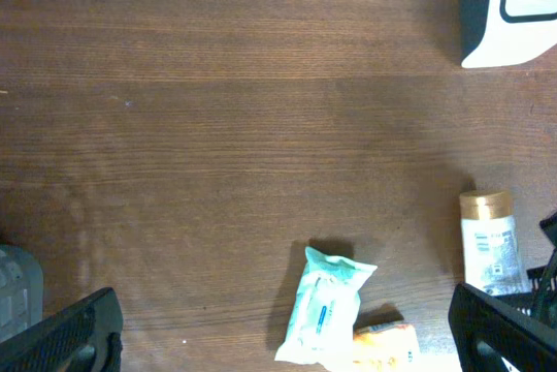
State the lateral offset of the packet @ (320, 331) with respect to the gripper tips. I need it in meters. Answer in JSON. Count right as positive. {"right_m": 0.03}
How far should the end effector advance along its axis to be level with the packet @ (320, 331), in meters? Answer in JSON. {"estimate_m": 0.18}
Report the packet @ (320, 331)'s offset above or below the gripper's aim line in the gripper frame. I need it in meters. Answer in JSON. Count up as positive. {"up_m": -0.22}
